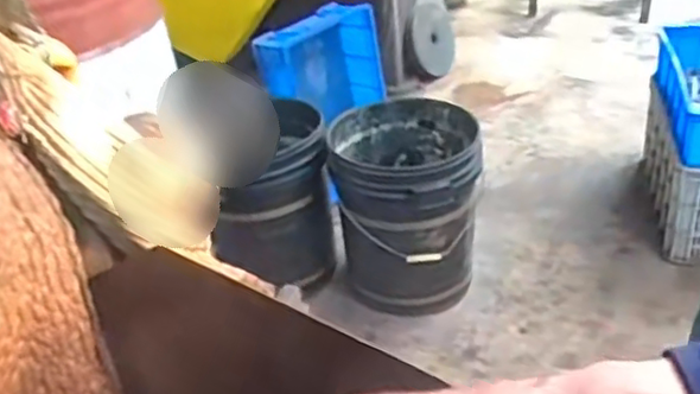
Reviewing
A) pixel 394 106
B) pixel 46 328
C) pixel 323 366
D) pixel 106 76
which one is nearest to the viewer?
pixel 323 366

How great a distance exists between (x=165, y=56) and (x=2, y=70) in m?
1.486

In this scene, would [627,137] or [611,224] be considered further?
[627,137]

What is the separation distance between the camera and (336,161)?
5.674 feet

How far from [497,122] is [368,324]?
1180 millimetres

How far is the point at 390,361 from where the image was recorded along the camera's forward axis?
0.454 metres

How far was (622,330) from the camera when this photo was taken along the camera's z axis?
1.759m

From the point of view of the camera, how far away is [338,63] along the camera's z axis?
8.162 ft

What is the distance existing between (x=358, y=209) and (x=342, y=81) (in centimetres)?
91.7

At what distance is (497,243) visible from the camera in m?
2.171

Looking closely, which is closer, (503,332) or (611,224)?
(503,332)

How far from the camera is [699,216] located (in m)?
1.857

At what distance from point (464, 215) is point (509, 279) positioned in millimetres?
375

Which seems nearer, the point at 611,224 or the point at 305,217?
the point at 305,217

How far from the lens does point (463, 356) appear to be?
1.728m

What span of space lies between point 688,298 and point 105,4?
1.571m

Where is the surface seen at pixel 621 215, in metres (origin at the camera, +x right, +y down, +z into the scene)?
(0.787, 0.053, 2.159)

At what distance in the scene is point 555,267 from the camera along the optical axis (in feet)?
6.561

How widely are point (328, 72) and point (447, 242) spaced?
38.12 inches

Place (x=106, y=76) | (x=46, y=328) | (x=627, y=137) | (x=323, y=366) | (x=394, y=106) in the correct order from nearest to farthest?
(x=323, y=366) → (x=46, y=328) → (x=106, y=76) → (x=394, y=106) → (x=627, y=137)

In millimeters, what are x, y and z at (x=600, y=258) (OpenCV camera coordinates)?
(732, 178, 2169)

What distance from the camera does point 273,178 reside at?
5.989ft

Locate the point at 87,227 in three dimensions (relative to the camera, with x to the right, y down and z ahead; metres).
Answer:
(-0.202, 0.023, 0.572)
